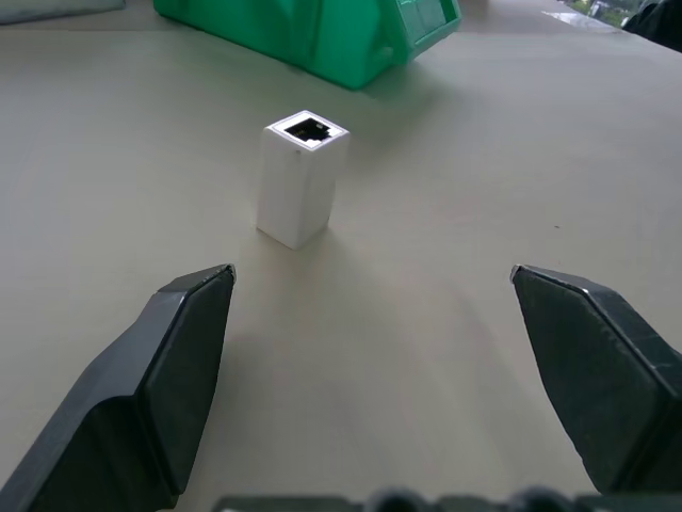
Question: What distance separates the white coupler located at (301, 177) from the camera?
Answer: about 4.5 in

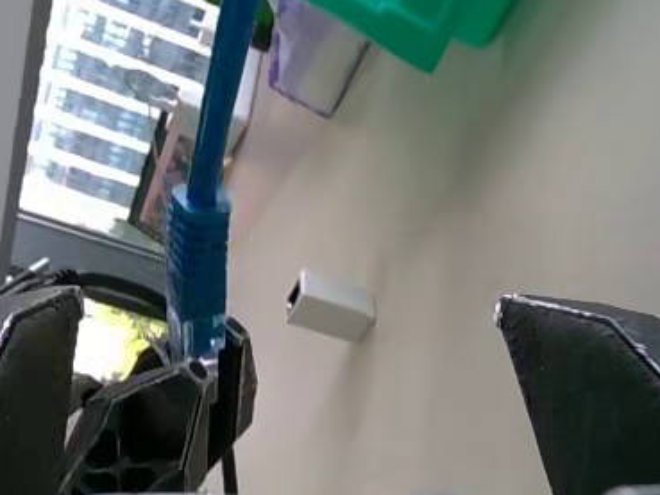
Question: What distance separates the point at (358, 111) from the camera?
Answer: about 16.6 in

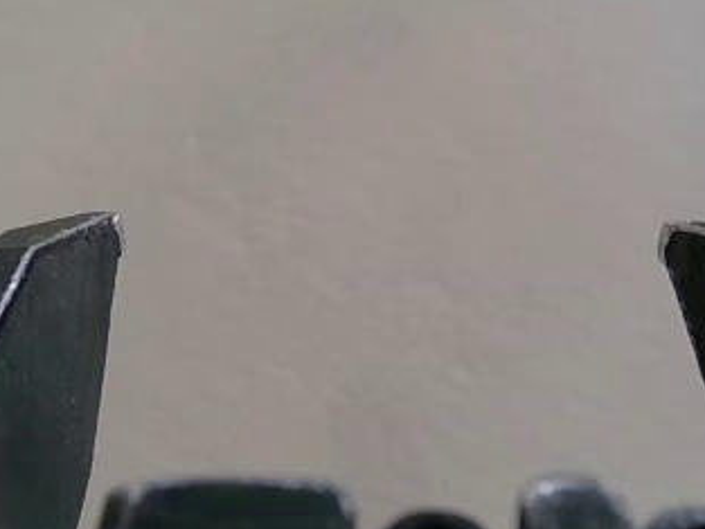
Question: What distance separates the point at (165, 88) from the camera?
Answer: about 7.8 in

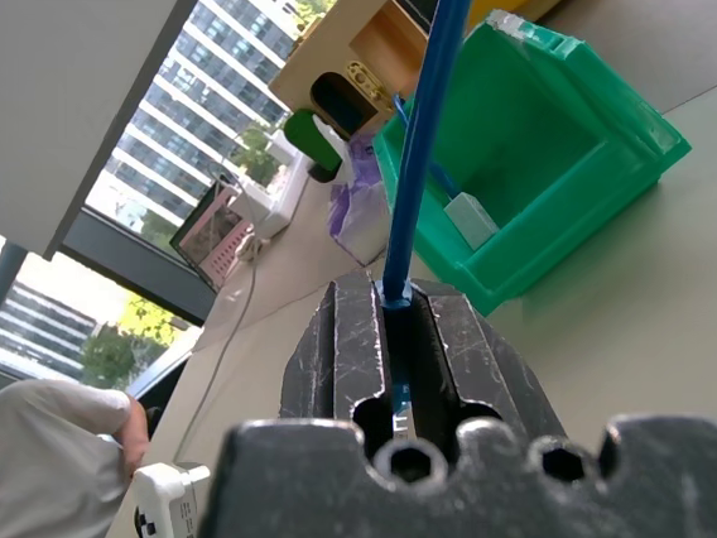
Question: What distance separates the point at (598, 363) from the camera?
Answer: about 8.5 in

